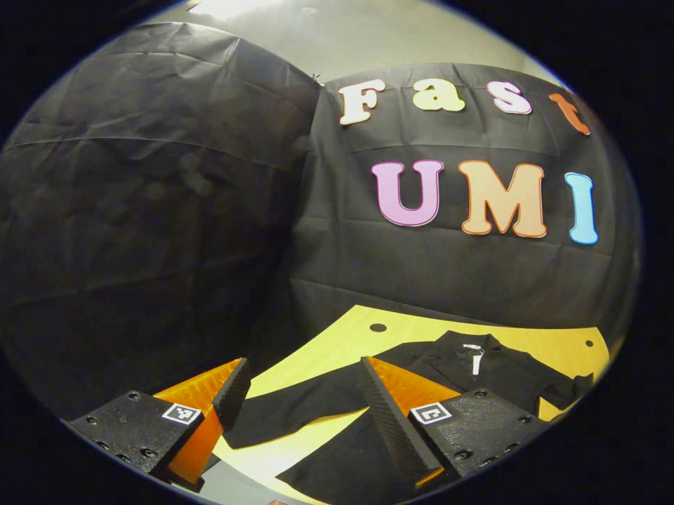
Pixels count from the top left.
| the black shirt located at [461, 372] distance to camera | 0.38 meters |
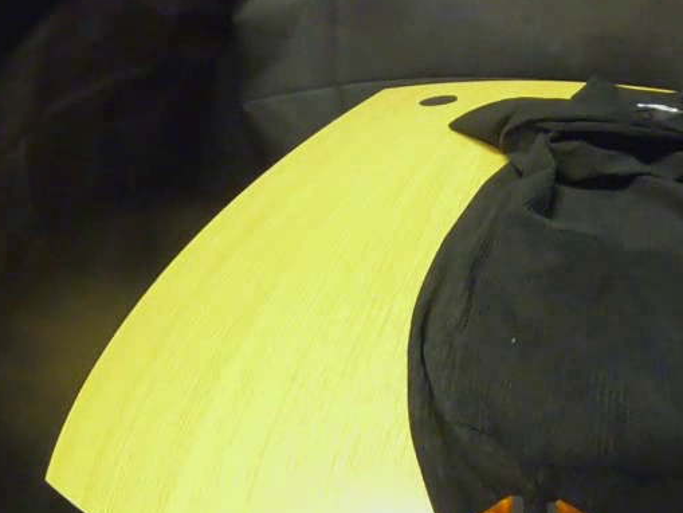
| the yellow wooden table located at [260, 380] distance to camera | 0.21 meters |
